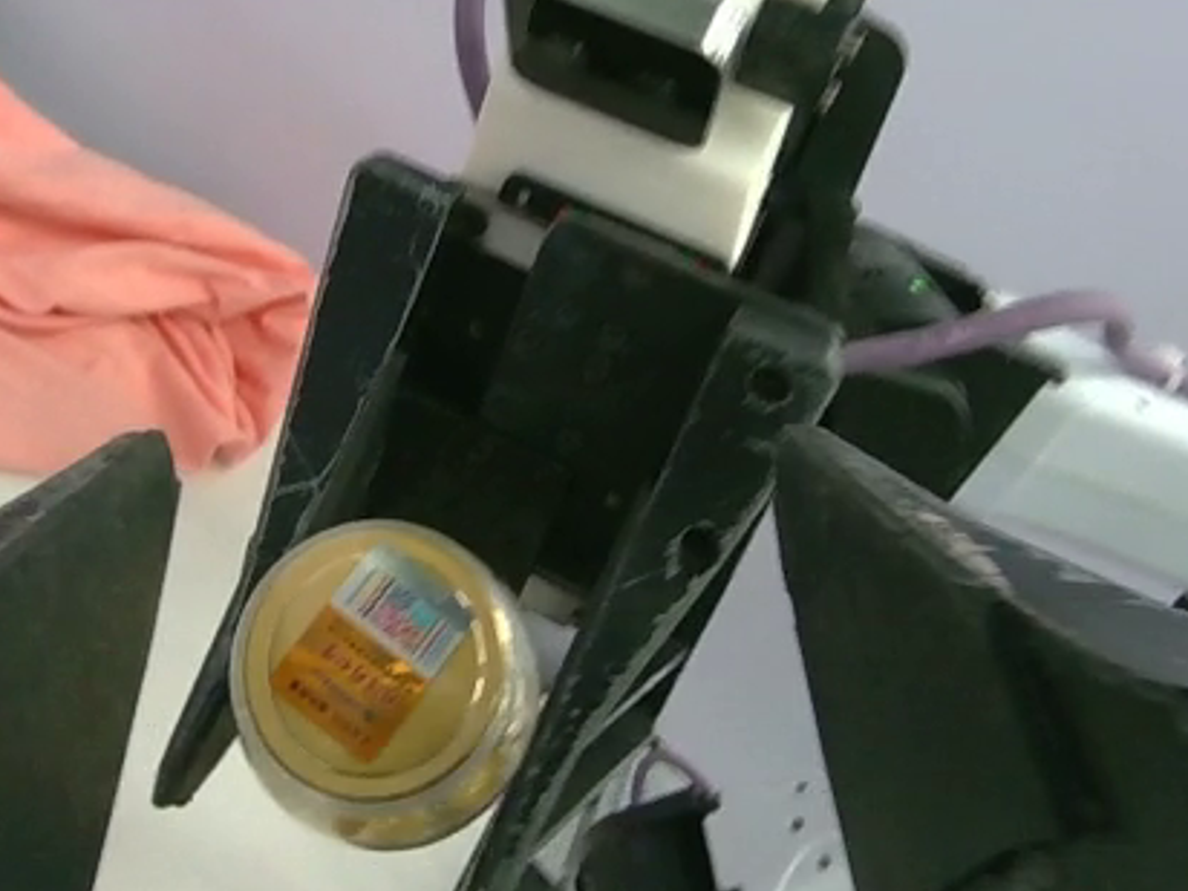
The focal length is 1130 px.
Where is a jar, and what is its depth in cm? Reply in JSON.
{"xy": [384, 681], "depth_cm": 17.5}
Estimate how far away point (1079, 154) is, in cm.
64.2
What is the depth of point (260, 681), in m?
0.178
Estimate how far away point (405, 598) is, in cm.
18.1
